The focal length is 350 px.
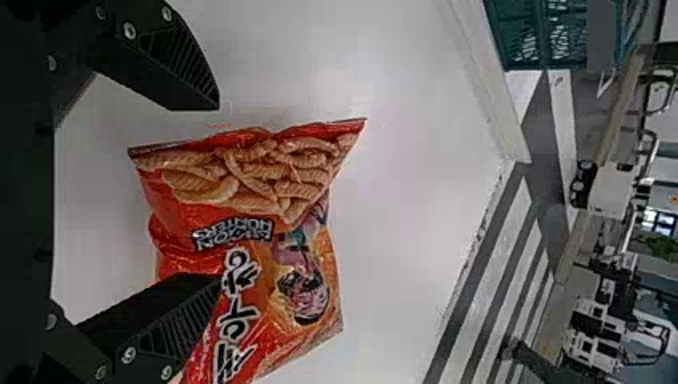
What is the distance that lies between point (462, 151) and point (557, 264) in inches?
239.42

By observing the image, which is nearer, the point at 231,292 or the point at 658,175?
the point at 231,292

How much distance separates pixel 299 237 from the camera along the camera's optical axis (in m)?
0.249

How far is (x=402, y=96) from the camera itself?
398 millimetres

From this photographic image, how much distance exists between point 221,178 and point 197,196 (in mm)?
17

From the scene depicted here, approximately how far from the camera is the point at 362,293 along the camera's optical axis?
0.419m

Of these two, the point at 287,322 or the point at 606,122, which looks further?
the point at 606,122

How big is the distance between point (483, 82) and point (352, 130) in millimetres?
321

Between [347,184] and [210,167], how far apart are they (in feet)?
0.602

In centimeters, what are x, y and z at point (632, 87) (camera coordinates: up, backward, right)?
(199.9, -665.5, 556.7)

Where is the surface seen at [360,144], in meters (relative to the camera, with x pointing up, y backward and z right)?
(0.048, -0.364, 0.017)

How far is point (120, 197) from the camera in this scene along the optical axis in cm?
21.4

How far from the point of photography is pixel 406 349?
53.2 centimetres

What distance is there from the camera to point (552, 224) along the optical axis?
182.65 inches

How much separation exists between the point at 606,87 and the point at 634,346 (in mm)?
9249

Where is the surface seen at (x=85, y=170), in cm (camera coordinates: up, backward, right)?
(1.2, -19.9, -15.0)

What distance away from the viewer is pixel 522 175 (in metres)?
3.237

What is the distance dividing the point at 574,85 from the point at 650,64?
5701mm

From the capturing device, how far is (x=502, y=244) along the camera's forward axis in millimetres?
3239

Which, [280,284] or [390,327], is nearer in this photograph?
[280,284]

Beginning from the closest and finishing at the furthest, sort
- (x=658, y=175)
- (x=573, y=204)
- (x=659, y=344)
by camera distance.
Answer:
(x=573, y=204)
(x=659, y=344)
(x=658, y=175)

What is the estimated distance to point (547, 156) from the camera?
374.1cm

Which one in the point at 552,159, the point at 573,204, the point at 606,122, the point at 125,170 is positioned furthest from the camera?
the point at 606,122
